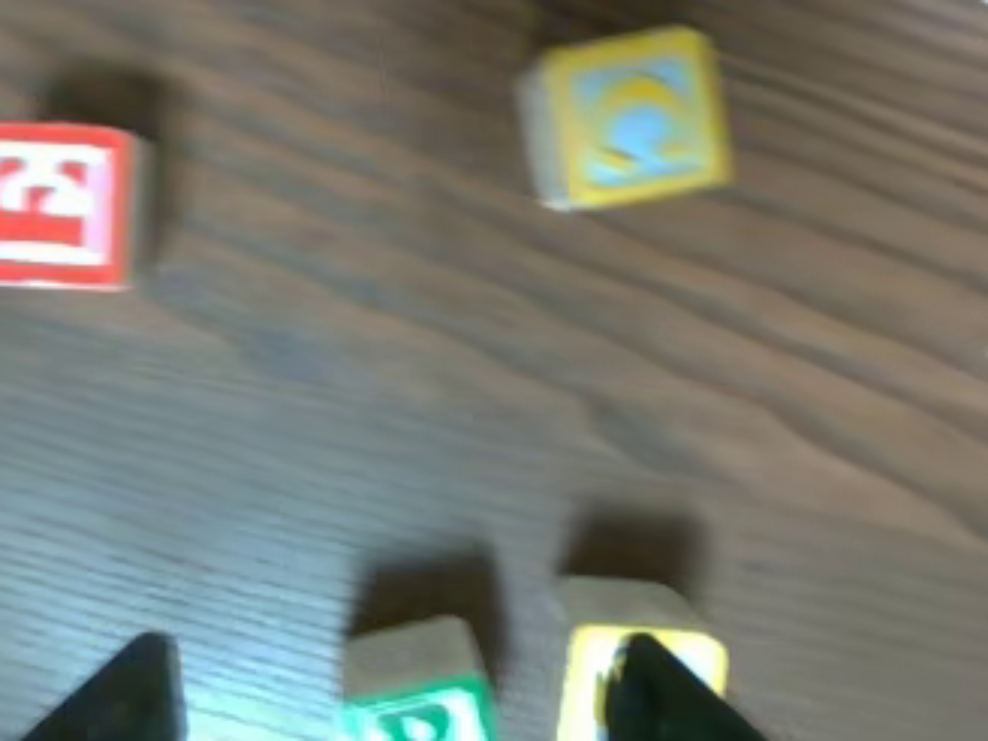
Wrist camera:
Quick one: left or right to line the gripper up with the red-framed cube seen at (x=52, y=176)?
left
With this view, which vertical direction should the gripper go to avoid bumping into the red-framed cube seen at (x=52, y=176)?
down
